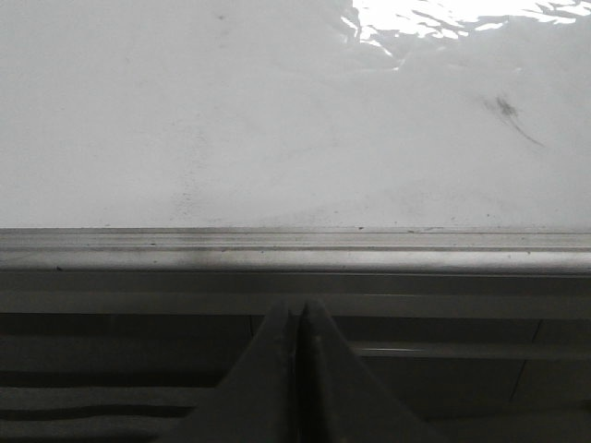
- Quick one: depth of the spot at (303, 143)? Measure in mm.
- Close to 210 mm.
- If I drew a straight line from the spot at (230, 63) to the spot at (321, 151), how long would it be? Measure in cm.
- It comes to 6 cm.
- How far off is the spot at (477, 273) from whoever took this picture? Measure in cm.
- The camera is 20 cm from the spot at (477, 273).
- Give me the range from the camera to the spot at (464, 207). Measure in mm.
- About 200 mm.
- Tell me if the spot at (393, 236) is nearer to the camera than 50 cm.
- yes
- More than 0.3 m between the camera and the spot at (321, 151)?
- no
